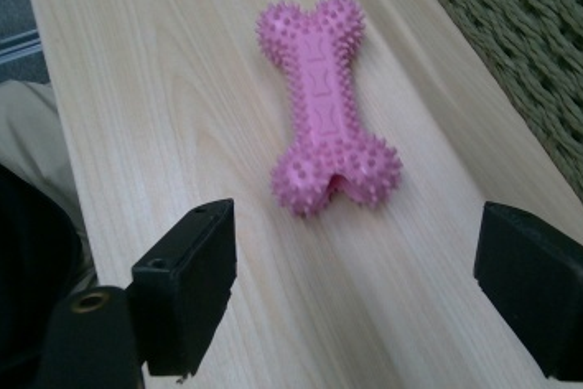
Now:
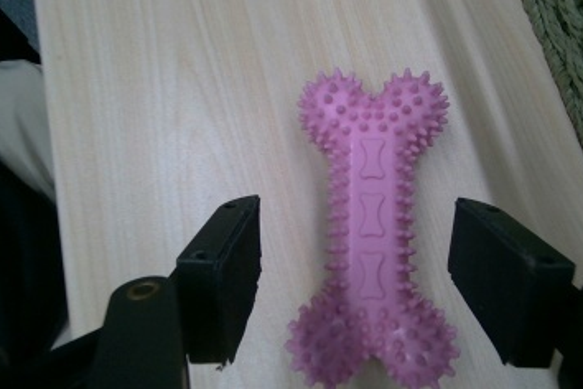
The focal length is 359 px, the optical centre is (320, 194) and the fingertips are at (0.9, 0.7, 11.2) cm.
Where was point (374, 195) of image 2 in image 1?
[320, 69]
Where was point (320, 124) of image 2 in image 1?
[273, 36]
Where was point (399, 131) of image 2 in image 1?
[331, 30]
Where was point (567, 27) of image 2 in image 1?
out of view
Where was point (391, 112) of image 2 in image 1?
[323, 19]
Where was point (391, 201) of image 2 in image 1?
[333, 73]
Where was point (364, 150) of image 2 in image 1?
[308, 44]
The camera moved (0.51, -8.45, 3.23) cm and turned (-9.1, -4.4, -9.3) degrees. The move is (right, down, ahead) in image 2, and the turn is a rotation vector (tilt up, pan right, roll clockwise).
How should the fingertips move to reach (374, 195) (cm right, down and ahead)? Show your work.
Match in image 1: (320, 69)
Lens distortion: small
Without the rotation = (320, 69) rotated by (9.1, 4.4, 9.3) degrees = (375, 4)
Shift in y = 4 − 195 = -191 px
Pixels from centre = 4 − 194 = -190 px
Depth = (focal length × move down − pixels from centre × move ahead) ÷ shift = (359 × (-8.45) − (-190) × 3.23) ÷ (-191) = (-3033.55 − (-613.7)) ÷ (-191) = -2419.85 ÷ (-191) = 12.7 cm
Right of the camera = (x − centre x) × depth ÷ focal length = (374 − 320) × 12.7 ÷ 359 = 1.9 cm
Down from the camera = (y − centre y) × depth ÷ focal length = (195 − 194) × 12.7 ÷ 359 = 0.0 cm
Offset = (right, down, depth) − fingertips = (1.9, 0.0, 12.7) − (0.9, 0.7, 11.2) = (1.0, -0.7, 1.5) cm
Between the fingers? no
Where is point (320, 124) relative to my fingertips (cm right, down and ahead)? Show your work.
Match in image 1: (273, 36)
Lens distortion: small
Without the rotation = (273, 36) rotated by (9.1, 4.4, 9.3) degrees = (331, -41)
Shift in y = -41 − 124 = -165 px
Pixels from centre = -41 − 194 = -235 px
Depth = (focal length × move down − pixels from centre × move ahead) ÷ shift = (359 × (-8.45) − (-235) × 3.23) ÷ (-165) = (-3033.55 − (-759.05)) ÷ (-165) = -2274.5 ÷ (-165) = 13.8 cm
Right of the camera = (x − centre x) × depth ÷ focal length = (320 − 320) × 13.8 ÷ 359 = 0.0 cm
Down from the camera = (y − centre y) × depth ÷ focal length = (124 − 194) × 13.8 ÷ 359 = -2.7 cm
Offset = (right, down, depth) − fingertips = (0.0, -2.7, 13.8) − (0.9, 0.7, 11.2) = (-0.9, -3.4, 2.6) cm
Between the fingers? no
